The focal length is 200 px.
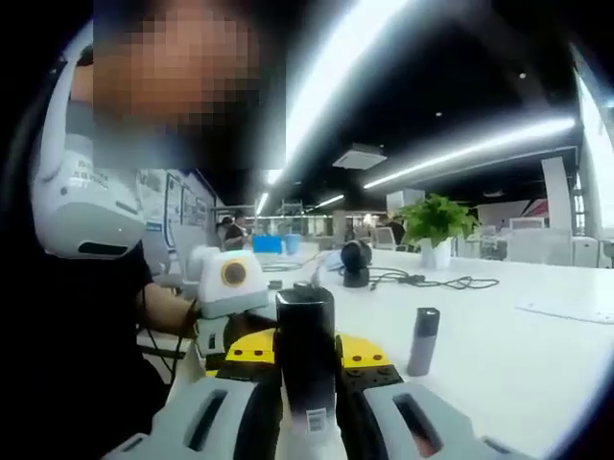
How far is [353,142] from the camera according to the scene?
3.42m

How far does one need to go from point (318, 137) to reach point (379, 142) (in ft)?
3.67

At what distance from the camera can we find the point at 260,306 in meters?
0.21

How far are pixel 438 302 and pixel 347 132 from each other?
3.35m

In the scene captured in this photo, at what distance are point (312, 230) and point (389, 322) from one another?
16.976 feet

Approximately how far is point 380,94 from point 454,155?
2.06 m

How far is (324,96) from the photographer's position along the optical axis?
2.07 metres

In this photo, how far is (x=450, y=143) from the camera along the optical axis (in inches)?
113.37

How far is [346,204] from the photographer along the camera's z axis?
17.789 ft

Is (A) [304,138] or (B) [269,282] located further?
(A) [304,138]

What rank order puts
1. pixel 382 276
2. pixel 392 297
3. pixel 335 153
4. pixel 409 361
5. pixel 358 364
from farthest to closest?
1. pixel 335 153
2. pixel 382 276
3. pixel 392 297
4. pixel 409 361
5. pixel 358 364

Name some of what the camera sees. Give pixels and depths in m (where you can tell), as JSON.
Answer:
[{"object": "cap", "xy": [427, 322], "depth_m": 0.175}, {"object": "black cosmetic bottle", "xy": [307, 355], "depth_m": 0.090}, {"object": "counter", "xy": [519, 364]}]

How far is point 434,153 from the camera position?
3399 millimetres

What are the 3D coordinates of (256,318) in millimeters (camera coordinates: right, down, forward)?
(-63, 86, 195)

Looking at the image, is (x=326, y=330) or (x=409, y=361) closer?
(x=326, y=330)

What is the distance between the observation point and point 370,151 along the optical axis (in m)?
3.52

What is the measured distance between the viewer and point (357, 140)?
11.007 feet

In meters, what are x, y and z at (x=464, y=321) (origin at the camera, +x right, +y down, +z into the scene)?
(0.268, 0.154, 0.270)
